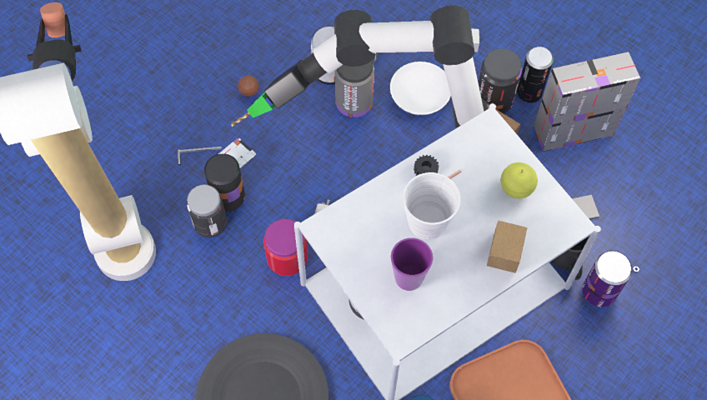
range to the cup at (411, 262)	168 cm
the box at (507, 247) distance from lens	165 cm
the point at (27, 130) depth	131 cm
distance camera to the can at (226, 180)	192 cm
